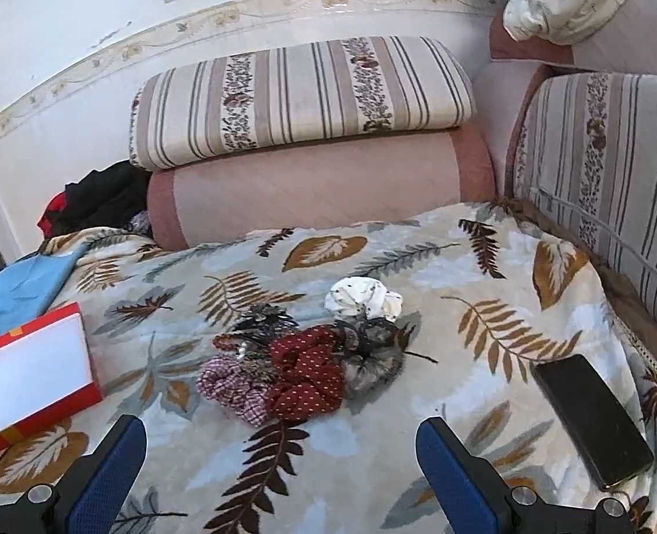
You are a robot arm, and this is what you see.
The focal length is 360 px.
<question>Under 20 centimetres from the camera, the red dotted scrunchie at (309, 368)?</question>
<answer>No.</answer>
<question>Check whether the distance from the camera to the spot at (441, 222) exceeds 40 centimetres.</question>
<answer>Yes.</answer>
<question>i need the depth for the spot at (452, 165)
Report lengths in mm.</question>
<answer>733 millimetres.</answer>
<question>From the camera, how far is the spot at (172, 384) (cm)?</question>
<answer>37.5 centimetres.</answer>
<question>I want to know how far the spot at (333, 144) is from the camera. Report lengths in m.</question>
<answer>0.730 metres.</answer>
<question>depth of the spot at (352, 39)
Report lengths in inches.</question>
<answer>29.5 inches.</answer>
